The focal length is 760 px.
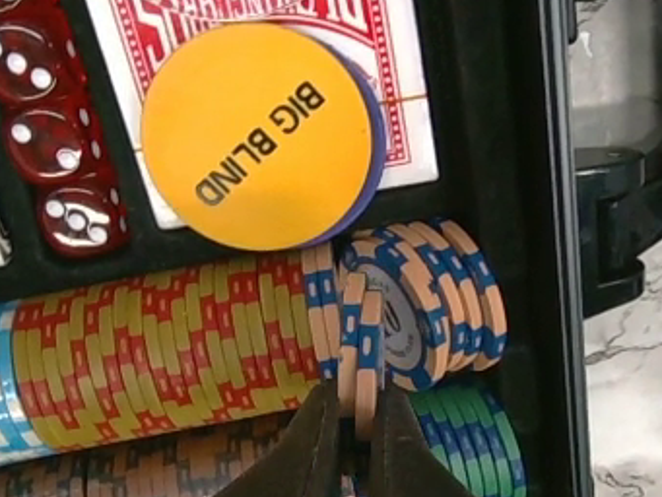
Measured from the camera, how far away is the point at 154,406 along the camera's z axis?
0.174 m

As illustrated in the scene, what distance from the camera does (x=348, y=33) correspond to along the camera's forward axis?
0.161m

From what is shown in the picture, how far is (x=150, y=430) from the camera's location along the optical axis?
0.594 ft

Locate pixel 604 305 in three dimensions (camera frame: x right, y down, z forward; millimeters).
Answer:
(62, 13, 169)

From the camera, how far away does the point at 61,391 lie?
0.568ft

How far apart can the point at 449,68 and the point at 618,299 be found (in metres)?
0.064

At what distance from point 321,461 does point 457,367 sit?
8.9 cm

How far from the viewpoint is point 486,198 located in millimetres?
163

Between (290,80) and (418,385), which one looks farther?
(418,385)

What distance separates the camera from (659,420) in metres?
0.237

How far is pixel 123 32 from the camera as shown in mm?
161

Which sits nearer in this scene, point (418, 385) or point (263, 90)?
point (263, 90)

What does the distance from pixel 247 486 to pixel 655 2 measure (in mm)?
156

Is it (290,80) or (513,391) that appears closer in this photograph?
(290,80)

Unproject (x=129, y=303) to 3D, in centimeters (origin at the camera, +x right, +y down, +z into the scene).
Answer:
(-4.6, 1.3, 17.7)

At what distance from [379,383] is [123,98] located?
8.2 centimetres

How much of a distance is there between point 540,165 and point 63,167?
0.104 m

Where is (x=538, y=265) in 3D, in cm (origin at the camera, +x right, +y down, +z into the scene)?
(4.6, 0.4, 16.6)

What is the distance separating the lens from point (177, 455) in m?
0.195

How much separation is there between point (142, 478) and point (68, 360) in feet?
0.133

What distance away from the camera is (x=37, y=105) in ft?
0.565
